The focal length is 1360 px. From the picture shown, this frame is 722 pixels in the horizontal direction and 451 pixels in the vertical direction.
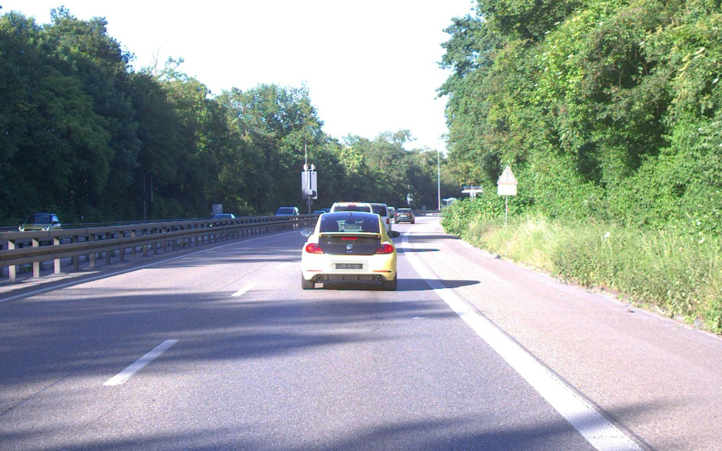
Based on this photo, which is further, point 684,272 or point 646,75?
point 646,75

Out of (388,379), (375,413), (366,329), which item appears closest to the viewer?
(375,413)

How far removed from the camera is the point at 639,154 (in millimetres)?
41209

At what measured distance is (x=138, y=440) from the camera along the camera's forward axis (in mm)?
8830

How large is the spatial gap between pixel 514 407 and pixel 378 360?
128 inches

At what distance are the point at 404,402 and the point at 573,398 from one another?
4.67ft

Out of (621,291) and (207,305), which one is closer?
(207,305)

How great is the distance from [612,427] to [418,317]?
9.38 meters

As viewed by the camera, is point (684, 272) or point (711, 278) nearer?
point (711, 278)

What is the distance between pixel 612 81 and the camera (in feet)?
116

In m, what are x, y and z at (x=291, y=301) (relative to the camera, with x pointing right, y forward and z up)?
(-1.12, 21.88, -1.21)

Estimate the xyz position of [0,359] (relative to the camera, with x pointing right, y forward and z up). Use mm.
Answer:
(-3538, 13329, -1307)

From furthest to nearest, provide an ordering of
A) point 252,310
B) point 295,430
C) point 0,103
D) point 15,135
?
point 15,135 → point 0,103 → point 252,310 → point 295,430

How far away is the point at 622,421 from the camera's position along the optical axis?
9914mm

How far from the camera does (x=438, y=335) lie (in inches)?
649

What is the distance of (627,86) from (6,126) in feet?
128

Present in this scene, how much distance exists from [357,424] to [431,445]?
892 mm

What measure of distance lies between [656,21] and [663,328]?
17.0 metres

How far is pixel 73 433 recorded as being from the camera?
9132mm

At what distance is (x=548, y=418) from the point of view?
9901mm

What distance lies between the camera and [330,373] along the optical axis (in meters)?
12.5

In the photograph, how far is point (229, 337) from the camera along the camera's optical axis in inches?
619

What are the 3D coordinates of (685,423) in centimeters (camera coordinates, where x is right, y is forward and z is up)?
(234, 979, -142)
